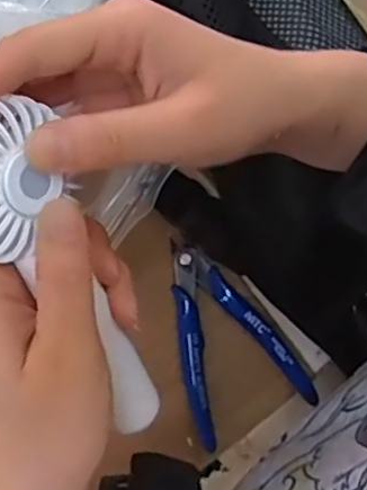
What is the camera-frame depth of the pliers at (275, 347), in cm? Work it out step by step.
Edge pixels: (172, 241), (315, 405)
Actual size parallel to the image plane ~ 12.6 cm
Size in pixels = sqrt((315 - 172)**2 + (405 - 241)**2) = 218 px
Focal length ~ 660 px
Depth = focal length * actual size / size in pixels = 660 * 12.6 / 218 = 38.1 cm
